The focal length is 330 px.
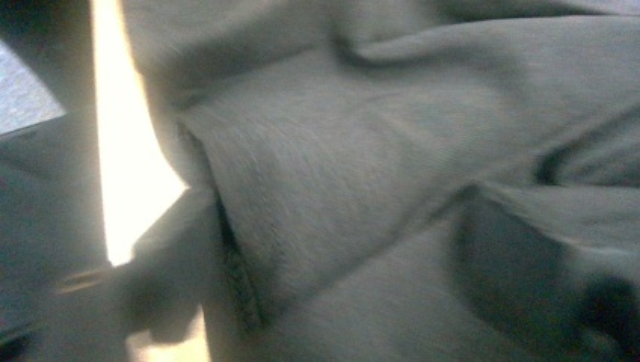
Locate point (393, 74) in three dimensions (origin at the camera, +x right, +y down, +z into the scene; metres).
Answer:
(0.029, -0.042, 0.129)

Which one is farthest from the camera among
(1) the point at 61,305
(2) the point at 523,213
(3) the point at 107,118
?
(3) the point at 107,118

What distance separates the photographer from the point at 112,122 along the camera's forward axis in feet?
0.348

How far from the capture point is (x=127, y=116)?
0.349 feet

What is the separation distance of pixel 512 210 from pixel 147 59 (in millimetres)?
120

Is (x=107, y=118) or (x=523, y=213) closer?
(x=523, y=213)

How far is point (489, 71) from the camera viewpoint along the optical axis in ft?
0.409

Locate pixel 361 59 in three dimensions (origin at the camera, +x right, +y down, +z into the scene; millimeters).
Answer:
(17, -49, 131)

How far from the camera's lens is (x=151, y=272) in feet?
0.212

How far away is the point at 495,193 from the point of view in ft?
0.273

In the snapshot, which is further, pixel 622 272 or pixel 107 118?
pixel 107 118

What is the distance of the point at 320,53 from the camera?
136 mm

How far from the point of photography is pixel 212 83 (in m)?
0.123

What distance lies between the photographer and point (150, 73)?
11.2 centimetres

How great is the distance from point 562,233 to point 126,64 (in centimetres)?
13.5
